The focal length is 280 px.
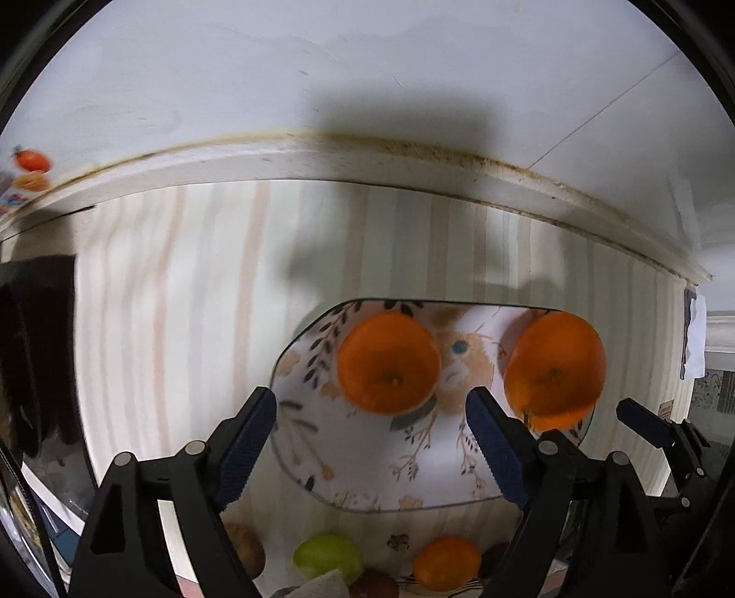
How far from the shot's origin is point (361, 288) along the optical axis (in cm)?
20.4

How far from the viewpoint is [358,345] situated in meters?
0.153

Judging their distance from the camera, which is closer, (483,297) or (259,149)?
(259,149)

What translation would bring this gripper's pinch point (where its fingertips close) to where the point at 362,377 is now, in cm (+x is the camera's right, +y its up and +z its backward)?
(-0.4, 0.0, -1.9)

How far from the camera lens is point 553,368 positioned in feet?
0.462

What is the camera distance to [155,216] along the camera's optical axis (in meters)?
0.189

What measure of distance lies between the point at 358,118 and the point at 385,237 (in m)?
0.090

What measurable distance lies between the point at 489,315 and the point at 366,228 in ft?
0.360

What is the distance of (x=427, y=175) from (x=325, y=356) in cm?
14.8

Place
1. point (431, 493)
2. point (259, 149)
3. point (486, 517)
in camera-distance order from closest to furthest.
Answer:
point (259, 149) → point (431, 493) → point (486, 517)

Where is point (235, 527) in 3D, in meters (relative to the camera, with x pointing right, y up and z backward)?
(-0.126, -0.203, -0.186)

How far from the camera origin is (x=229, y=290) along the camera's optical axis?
195mm

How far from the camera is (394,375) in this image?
14.7 cm

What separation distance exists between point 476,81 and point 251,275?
194mm

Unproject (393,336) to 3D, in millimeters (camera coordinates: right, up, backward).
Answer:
(13, -13, -151)

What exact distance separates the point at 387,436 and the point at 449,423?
1.91 inches

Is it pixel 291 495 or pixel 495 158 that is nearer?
pixel 495 158

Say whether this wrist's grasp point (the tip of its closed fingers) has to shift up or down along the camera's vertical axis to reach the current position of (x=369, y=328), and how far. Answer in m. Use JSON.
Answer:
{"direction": "up", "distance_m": 0.026}

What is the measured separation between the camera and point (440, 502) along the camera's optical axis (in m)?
0.178

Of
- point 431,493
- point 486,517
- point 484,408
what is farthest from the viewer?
point 486,517

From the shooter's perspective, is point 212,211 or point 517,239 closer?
point 212,211

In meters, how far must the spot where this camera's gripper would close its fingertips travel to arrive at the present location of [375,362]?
0.019

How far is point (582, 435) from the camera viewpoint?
0.617 feet

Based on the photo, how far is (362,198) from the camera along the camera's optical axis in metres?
0.205

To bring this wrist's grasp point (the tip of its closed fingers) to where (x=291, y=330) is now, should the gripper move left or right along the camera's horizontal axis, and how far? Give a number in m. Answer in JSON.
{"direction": "left", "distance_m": 0.057}

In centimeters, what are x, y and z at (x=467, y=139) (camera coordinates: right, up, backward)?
(6.4, 11.3, -15.1)

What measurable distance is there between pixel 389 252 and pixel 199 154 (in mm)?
166
